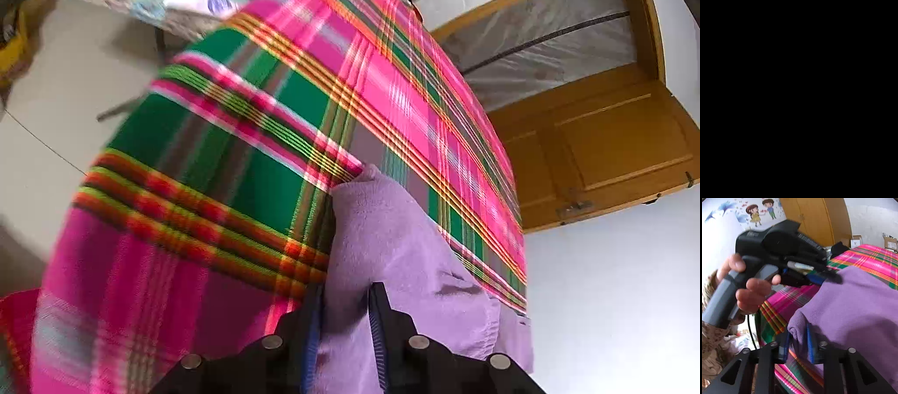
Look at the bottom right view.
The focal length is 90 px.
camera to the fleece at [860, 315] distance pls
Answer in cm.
11

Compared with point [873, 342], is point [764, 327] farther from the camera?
yes

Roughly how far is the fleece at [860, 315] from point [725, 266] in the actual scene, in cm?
19

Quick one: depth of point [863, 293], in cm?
13

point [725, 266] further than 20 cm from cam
no

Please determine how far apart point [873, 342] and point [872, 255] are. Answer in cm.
36

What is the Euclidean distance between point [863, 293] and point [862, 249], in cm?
37

